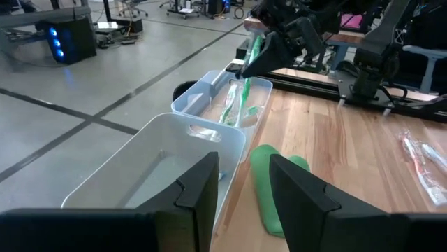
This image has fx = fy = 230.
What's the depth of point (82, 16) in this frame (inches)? 116 inches
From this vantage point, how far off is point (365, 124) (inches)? 20 inches
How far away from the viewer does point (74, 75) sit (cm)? 264 centimetres
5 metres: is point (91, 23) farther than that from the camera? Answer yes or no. no
